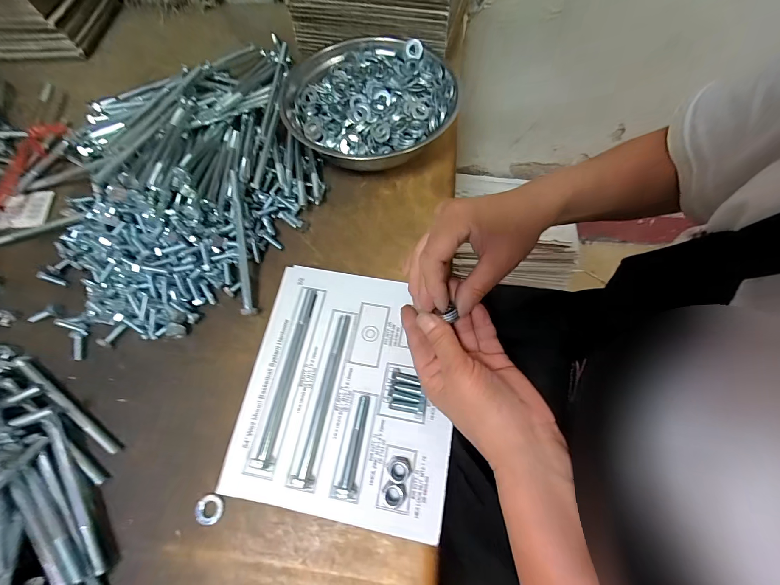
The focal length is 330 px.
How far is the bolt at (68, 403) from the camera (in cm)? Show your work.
Edge pixels: (16, 357), (119, 451)
Real size ≈ 13.7 cm
Size in pixels = sqrt((119 - 16)^2 + (451 - 357)^2) = 139 px
Distance from the camera = focal length * real size / size in pixels = 330 * 13.7 / 139 = 32.5 cm
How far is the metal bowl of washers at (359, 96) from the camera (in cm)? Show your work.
Edge pixels: (281, 103), (457, 103)
Real size ≈ 23.3 cm
Size in pixels = 457 - 281 = 176 px
Distance from the camera = focal length * real size / size in pixels = 330 * 23.3 / 176 = 43.7 cm
